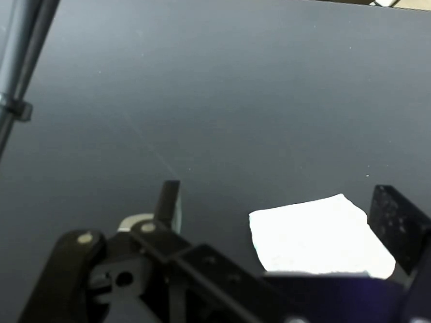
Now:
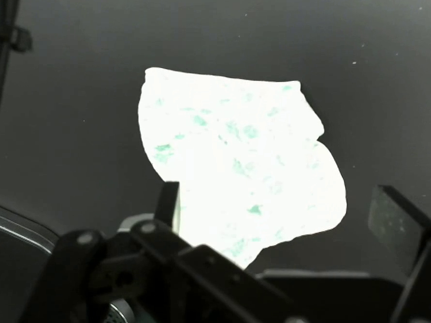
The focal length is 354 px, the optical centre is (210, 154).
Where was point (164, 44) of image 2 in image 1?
[257, 197]
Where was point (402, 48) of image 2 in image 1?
[390, 163]
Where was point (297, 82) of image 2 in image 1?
[342, 196]
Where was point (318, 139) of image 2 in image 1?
[364, 224]
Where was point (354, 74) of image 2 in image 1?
[371, 182]
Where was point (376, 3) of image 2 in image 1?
[369, 146]
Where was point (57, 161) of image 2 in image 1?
hidden
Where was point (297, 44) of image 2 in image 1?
[335, 176]
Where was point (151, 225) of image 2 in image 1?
on the gripper
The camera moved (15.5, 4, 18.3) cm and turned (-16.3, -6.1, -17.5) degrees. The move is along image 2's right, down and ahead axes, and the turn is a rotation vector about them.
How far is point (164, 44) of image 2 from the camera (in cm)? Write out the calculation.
Same point in image 1: (257, 197)
Lens distortion: small
Without the rotation = (257, 197) rotated by (16.3, 6.1, 17.5) degrees = (296, 115)
Disparity in x = 296 - 164 = 132 px
Pixels from centre = 296 - 210 = 86 px
Depth = (focal length * move right - pixels from centre * move ahead) / disparity = (354 * 15.5 - 86 * 18.3) / 132 = (5487 - 1573.8) / 132 = 3913.2 / 132 = 29.6 cm
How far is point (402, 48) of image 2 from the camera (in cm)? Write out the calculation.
Same point in image 1: (390, 163)
Lens distortion: small
Without the rotation = (390, 163) rotated by (16.3, 6.1, 17.5) degrees = (446, 124)
Disparity in y = 124 - 48 = 76 px
Pixels from centre = 124 - 154 = -30 px
Depth = (focal length * move down - pixels from centre * move ahead) / disparity = (354 * 4 - (-30) * 18.3) / 76 = (1416 - (-549)) / 76 = 1965 / 76 = 25.9 cm
